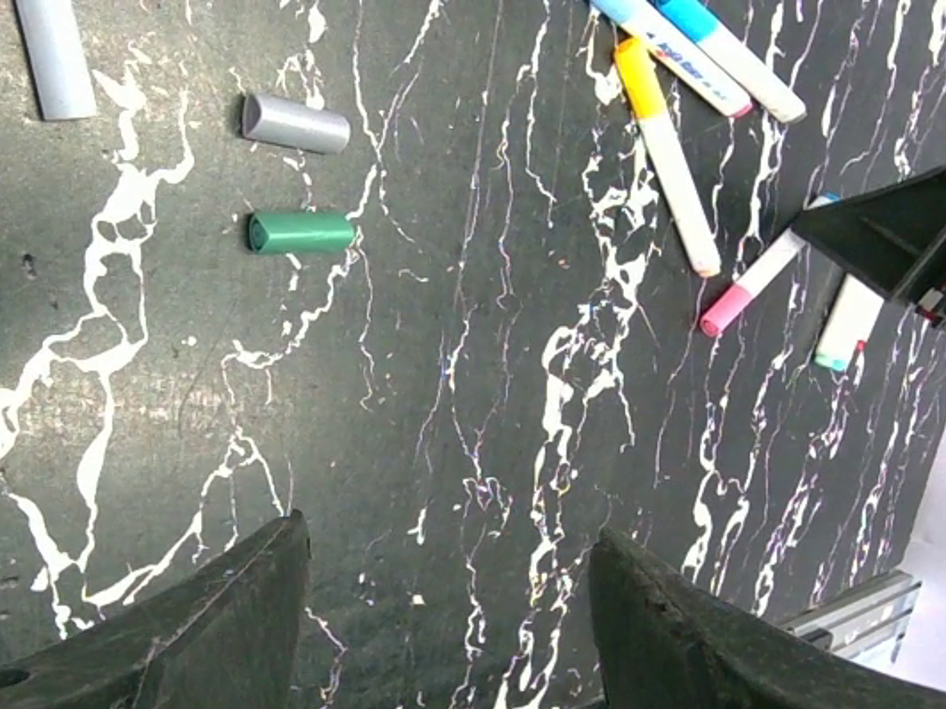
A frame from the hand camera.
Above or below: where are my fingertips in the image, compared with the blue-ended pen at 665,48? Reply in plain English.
The fingertips appear below the blue-ended pen at 665,48 in the image.
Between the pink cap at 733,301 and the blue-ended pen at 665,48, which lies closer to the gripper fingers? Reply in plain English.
My pick is the blue-ended pen.
